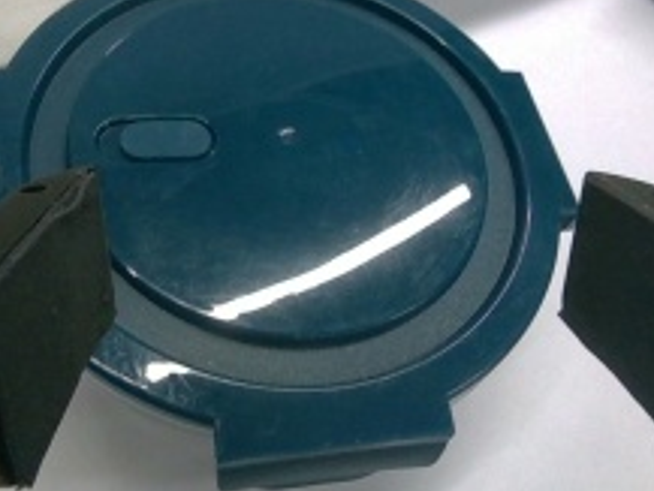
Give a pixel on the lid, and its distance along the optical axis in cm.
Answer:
(284, 227), 15.5 cm

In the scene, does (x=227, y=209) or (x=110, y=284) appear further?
(x=227, y=209)

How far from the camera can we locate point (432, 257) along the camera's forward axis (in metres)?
0.160

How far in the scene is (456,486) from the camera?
201 mm

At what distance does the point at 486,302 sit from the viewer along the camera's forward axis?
158 millimetres

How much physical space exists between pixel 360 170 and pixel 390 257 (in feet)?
0.083

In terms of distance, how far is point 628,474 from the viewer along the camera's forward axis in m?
0.215

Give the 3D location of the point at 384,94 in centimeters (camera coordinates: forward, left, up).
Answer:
(18.1, -1.6, 4.2)

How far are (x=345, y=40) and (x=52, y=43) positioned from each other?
81mm

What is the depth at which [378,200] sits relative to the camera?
16.4cm

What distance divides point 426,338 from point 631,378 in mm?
57

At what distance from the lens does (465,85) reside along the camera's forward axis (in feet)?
0.634

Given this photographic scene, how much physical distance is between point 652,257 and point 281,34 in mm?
125

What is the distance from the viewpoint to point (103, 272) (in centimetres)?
10.2

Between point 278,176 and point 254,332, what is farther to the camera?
point 278,176

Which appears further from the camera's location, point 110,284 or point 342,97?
point 342,97

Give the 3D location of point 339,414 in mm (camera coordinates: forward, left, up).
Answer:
(137, -2, -35)

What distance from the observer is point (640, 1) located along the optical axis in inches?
13.82
